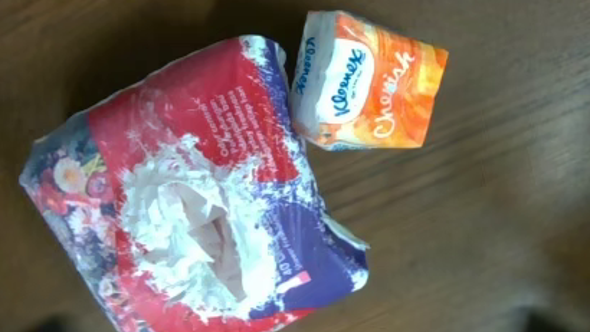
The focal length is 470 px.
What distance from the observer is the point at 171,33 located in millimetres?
235

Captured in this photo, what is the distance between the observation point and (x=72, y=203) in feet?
0.644

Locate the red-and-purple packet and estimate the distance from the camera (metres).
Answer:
(197,220), 0.193 metres

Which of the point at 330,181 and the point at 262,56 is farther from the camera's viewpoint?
the point at 330,181

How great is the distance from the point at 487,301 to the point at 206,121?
8.66 inches

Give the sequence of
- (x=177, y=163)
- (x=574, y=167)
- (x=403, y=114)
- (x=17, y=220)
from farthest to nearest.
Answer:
(x=574, y=167), (x=17, y=220), (x=403, y=114), (x=177, y=163)

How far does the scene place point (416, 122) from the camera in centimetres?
23.2

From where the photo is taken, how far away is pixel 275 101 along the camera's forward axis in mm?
194

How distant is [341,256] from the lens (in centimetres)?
21.9

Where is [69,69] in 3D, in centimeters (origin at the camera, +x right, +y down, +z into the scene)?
(-11.3, -4.9, 23.5)

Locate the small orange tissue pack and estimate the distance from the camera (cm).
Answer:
[367,82], 20.4 cm

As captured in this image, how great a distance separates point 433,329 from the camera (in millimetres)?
301

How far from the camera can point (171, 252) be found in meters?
0.198

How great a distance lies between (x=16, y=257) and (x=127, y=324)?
0.092 metres

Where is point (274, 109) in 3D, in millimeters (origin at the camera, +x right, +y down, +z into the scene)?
(-9, -23, 194)

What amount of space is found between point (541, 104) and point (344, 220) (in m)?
0.130

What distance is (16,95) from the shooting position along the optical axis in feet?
0.775

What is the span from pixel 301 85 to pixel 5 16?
0.150m

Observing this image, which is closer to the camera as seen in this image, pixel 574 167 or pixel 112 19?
pixel 112 19
